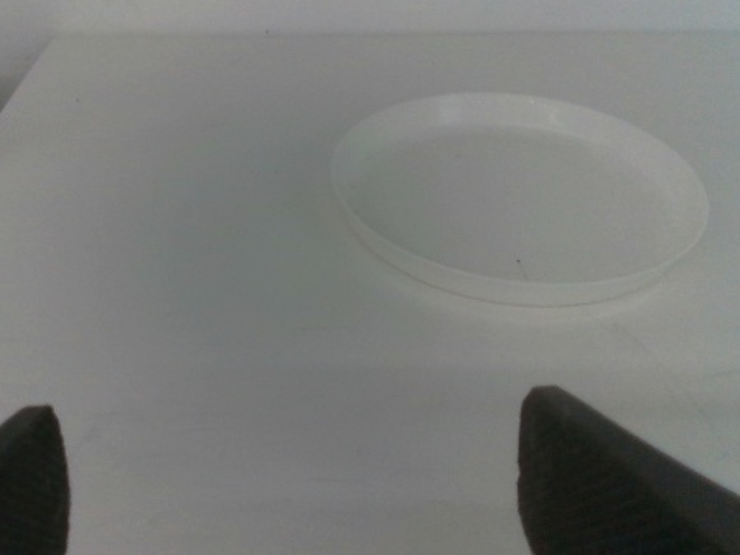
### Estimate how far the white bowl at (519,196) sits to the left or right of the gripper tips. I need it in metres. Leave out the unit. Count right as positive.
+0.127

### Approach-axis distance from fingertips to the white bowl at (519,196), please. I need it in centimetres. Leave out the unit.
28.3

